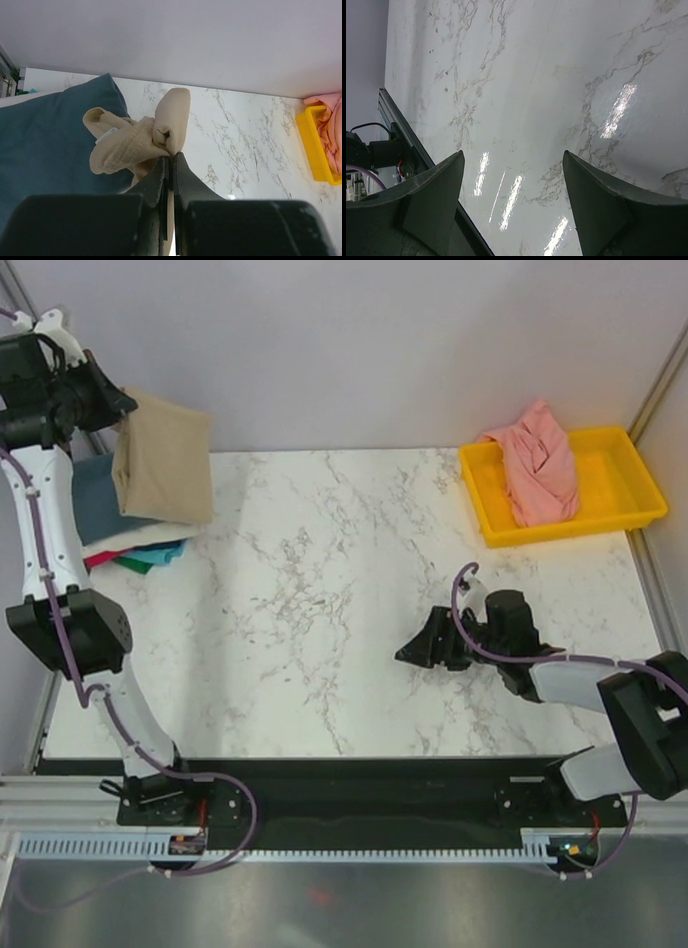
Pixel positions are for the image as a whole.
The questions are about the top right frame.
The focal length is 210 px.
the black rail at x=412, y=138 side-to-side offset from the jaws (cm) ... left 23
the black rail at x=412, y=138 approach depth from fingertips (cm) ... 20
